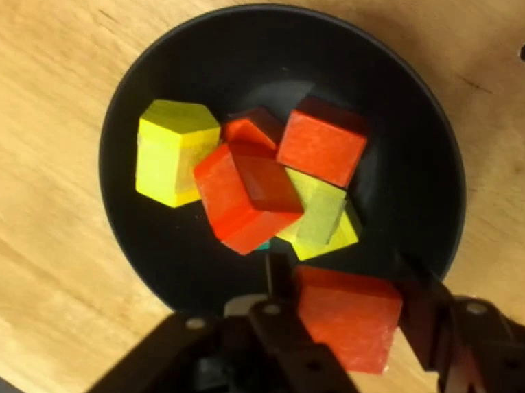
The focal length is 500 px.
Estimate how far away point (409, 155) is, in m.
0.248
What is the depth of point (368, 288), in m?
0.160
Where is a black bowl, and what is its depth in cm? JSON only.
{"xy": [422, 167], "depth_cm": 23.5}
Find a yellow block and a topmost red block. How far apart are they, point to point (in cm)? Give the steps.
Yellow block: pixel (175, 153), depth ≈ 23.2 cm
Topmost red block: pixel (248, 198), depth ≈ 21.9 cm
Difference in the image plane ≈ 4.0 cm
Depth difference = 23.2 - 21.9 = 1.3 cm
Total distance = √(difference in the image plane² + depth difference²) = √(4.0² + 1.3²) = 4.2 cm
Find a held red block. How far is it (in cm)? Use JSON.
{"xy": [350, 321], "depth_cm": 15.7}
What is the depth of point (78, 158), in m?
0.325
